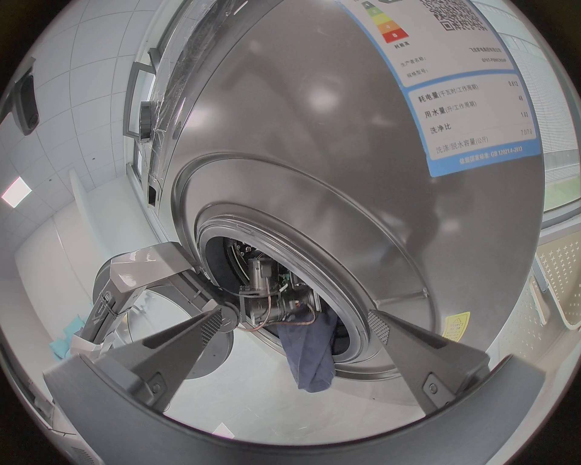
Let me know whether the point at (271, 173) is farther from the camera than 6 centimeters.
Yes
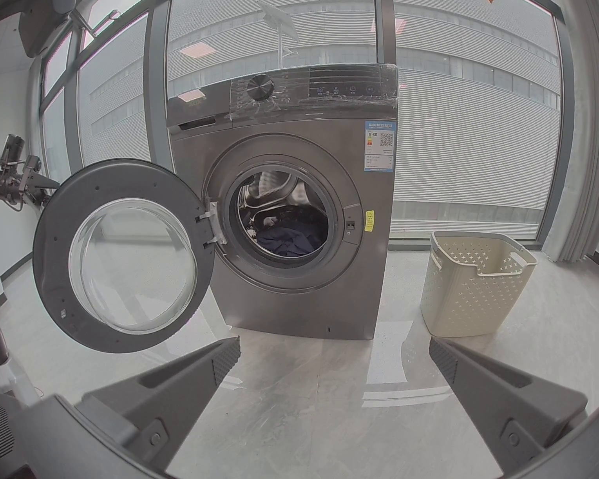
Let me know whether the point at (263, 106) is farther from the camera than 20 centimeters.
Yes
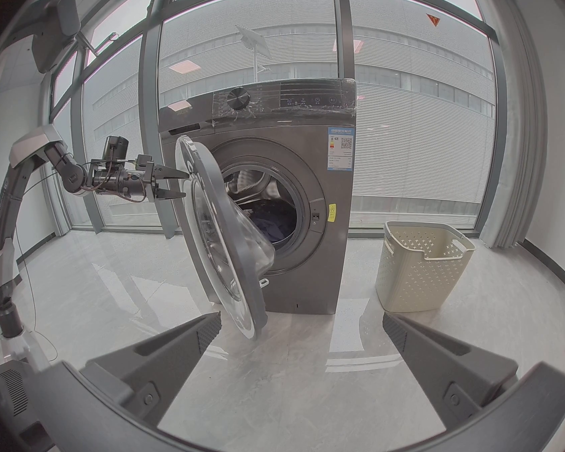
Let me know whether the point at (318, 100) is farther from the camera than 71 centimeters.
No
